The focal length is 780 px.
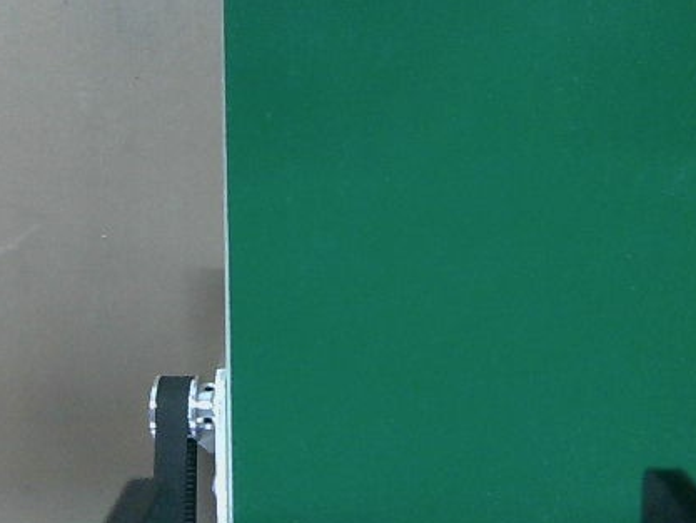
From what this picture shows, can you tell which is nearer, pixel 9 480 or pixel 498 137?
pixel 498 137

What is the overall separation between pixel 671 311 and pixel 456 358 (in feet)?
0.20

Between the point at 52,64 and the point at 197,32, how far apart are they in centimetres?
5.2

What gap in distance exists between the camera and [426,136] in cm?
20.5

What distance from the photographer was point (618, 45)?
0.664ft

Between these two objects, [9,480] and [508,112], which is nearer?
[508,112]

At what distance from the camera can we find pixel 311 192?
0.21 meters

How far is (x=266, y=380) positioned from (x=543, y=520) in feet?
0.29

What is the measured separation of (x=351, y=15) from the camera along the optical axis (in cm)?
19.8

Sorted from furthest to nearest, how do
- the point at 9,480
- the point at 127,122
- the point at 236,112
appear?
the point at 9,480
the point at 127,122
the point at 236,112

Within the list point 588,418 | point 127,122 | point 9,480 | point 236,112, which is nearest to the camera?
point 236,112

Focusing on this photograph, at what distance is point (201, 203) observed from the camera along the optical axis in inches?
10.89

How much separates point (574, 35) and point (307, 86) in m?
0.07

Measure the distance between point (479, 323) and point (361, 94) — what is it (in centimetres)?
7.0

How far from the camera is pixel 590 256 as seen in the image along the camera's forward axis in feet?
0.70

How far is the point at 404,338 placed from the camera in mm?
215

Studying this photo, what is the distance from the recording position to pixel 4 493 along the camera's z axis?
0.29m

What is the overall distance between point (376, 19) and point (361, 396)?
10.2cm

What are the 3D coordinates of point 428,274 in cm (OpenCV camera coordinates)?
(2.2, 0.4, 21.2)

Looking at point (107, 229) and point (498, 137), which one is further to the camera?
point (107, 229)

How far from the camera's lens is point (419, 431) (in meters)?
0.22

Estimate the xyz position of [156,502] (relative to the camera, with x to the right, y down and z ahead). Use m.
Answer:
(-0.033, 0.042, 0.138)

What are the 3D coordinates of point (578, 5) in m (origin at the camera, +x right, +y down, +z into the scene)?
(0.060, -0.067, 0.200)
